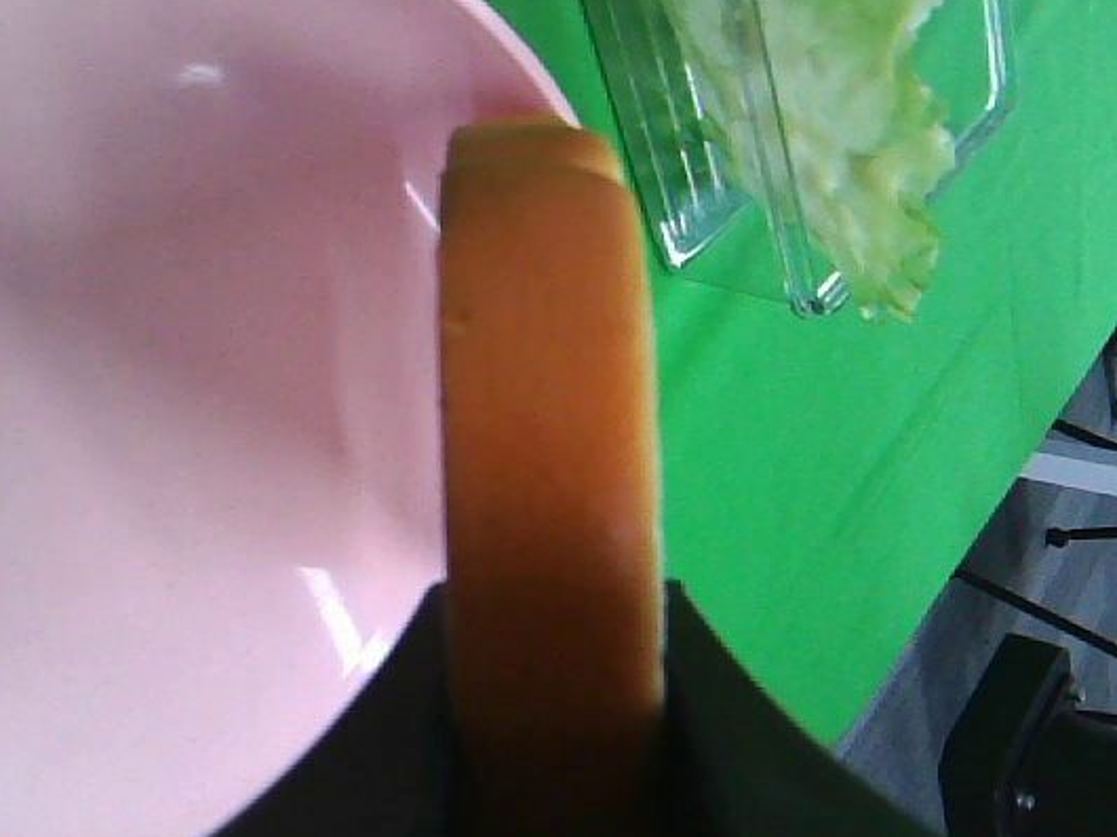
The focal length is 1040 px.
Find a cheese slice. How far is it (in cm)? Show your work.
Pixel: (553, 595)
Endpoints: (448, 528), (657, 524)
Apparent span = sqrt((657 - 448)^2 + (528 - 524)^2) = 209 px
Physical span ≈ 1.7 cm
Distance from the camera = focal length * physical span / apparent span = 1040 * 1.7 / 209 = 8.5 cm
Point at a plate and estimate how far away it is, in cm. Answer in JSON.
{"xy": [163, 138], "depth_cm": 17.3}
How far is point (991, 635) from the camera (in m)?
2.720
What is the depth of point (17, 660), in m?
0.171
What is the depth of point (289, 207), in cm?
19.4
